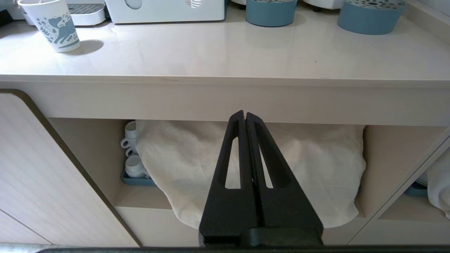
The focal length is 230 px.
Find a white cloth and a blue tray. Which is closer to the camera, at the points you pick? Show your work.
White cloth: pixel (178, 144), depth: about 70.7 cm
Blue tray: pixel (132, 181), depth: about 78.2 cm
Compare the depths: 70.7 < 78.2
Answer: white cloth
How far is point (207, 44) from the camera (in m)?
0.472
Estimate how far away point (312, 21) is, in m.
0.554
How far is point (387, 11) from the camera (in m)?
0.461
